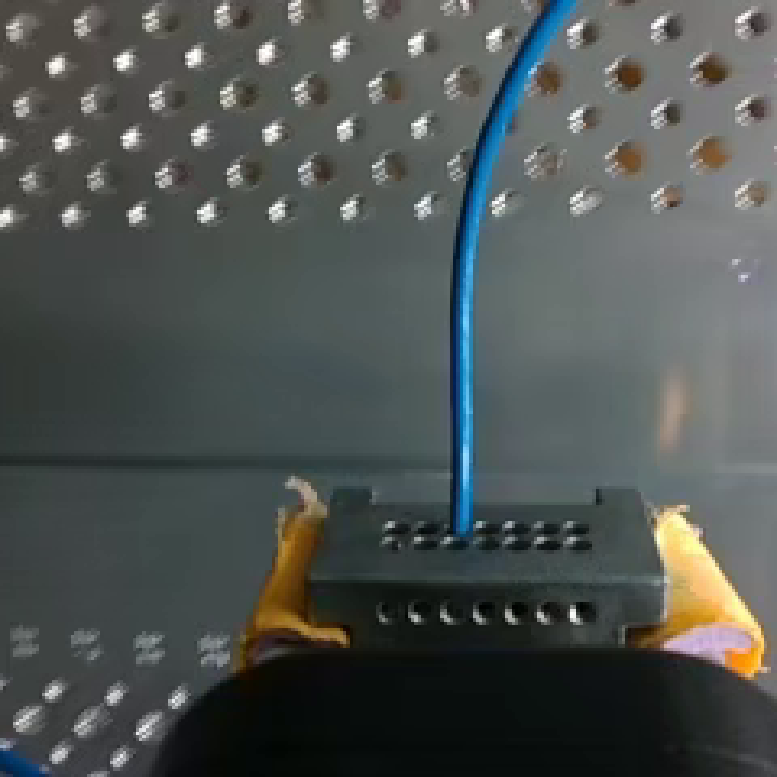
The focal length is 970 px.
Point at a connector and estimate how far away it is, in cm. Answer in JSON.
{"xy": [490, 590], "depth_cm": 10.8}
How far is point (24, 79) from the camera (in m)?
0.27
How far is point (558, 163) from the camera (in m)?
0.24
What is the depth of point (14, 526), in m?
0.29
